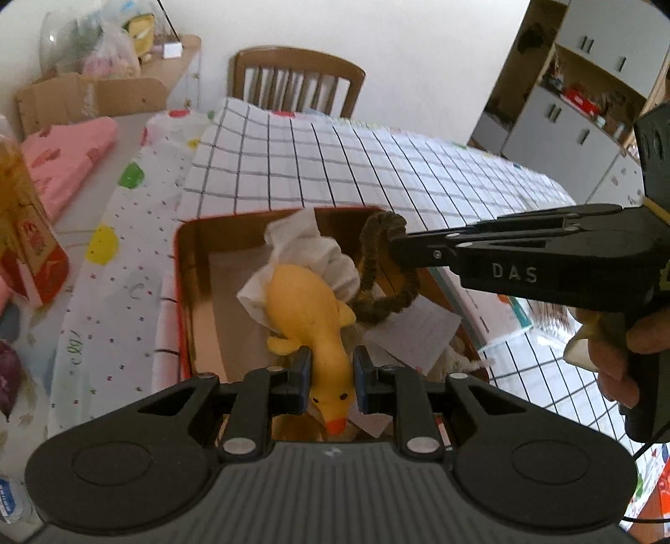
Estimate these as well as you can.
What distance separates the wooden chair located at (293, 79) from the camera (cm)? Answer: The wooden chair located at (293, 79) sits about 96.5 cm away.
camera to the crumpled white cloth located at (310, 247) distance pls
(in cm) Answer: The crumpled white cloth located at (310, 247) sits about 21.8 cm away.
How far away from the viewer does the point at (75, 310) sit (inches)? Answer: I'd say 8.0 in.
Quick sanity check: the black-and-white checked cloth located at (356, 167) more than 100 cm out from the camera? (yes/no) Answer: no
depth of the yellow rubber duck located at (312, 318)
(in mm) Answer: Depth: 158 mm.
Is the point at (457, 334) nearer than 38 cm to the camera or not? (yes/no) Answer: yes
